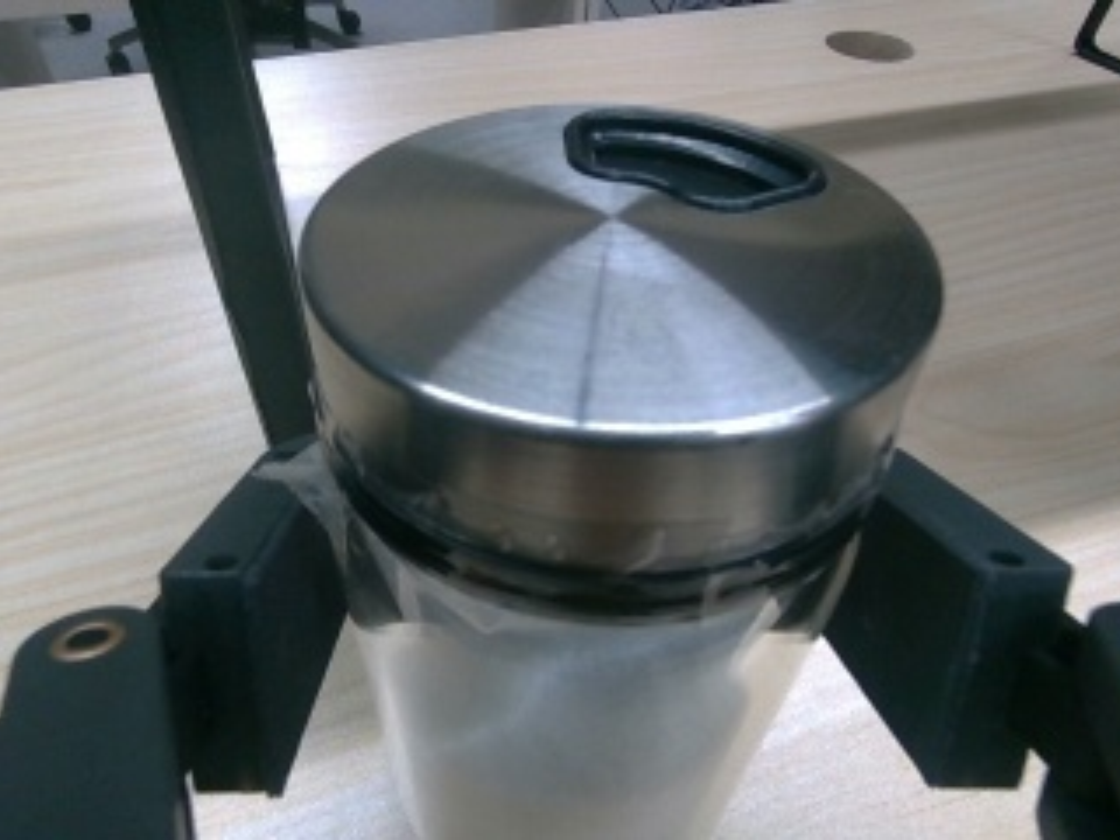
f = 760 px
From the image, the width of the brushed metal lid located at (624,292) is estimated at 5 cm.
